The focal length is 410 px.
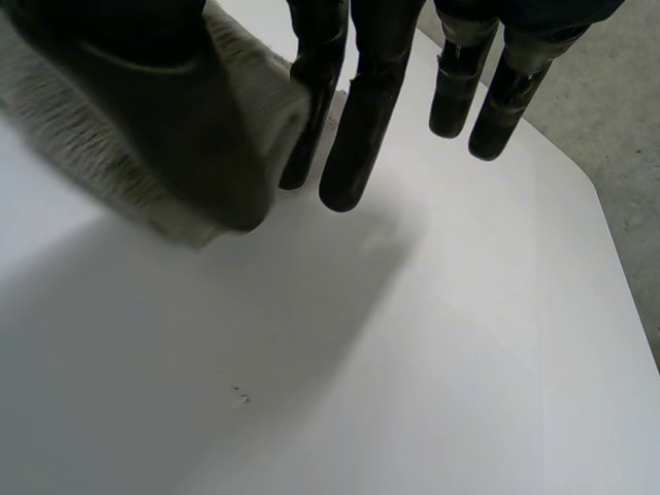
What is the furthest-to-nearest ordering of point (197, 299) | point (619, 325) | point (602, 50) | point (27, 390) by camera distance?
point (602, 50) → point (619, 325) → point (197, 299) → point (27, 390)

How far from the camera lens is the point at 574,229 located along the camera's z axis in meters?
0.40

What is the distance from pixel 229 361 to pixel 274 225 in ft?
0.20

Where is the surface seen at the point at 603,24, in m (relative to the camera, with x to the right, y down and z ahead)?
(0.373, -0.296, 0.541)

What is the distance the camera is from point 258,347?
0.410ft

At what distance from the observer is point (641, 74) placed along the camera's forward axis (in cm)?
55.1

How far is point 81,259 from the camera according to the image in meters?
0.11

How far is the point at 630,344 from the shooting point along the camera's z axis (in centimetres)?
29.9

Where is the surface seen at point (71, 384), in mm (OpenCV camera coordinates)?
(-60, 33, 94)

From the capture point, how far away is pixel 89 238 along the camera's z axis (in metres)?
0.12

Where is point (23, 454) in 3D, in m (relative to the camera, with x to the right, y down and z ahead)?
(-0.063, 0.043, 0.083)

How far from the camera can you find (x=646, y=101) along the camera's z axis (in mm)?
563

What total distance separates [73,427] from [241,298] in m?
0.06

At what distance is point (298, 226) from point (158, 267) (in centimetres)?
6.2

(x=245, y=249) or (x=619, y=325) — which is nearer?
(x=245, y=249)

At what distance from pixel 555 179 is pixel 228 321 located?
0.47 m

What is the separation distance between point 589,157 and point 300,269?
0.65 m

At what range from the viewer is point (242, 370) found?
4.64 inches

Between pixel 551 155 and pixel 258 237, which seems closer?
pixel 258 237

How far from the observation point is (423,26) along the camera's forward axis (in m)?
0.62

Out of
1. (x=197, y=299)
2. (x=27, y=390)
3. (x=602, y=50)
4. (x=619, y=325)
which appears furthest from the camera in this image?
(x=602, y=50)

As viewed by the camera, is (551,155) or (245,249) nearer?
(245,249)

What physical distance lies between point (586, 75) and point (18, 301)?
0.70 metres
